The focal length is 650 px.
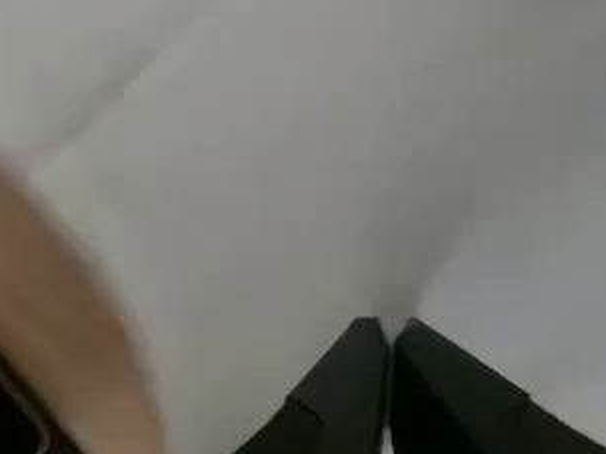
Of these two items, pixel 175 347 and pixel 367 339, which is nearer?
pixel 367 339

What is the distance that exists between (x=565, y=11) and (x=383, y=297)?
0.08 meters

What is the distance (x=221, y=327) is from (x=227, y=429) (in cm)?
2.8

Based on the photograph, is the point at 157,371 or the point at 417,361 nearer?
the point at 417,361

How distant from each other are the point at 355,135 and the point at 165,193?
50 millimetres

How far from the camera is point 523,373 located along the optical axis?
0.17 m

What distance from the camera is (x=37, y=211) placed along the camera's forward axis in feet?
0.56

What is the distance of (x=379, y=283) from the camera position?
167mm

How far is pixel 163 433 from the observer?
0.573 feet

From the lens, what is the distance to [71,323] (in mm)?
173

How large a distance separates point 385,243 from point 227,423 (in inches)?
2.52

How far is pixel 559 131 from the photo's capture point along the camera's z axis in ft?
0.52

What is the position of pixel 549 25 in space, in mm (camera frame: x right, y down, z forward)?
(60, -49, 157)

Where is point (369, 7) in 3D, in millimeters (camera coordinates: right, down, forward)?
(16, -54, 159)

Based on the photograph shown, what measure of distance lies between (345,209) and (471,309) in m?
0.04

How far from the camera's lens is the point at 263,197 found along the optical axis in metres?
0.17

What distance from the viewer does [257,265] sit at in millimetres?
168

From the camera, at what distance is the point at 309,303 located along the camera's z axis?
0.17 meters

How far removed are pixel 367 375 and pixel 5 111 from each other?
12.9 cm

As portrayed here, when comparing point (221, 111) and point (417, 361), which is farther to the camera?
point (221, 111)

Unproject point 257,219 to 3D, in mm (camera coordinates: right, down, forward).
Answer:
(-12, -2, 167)
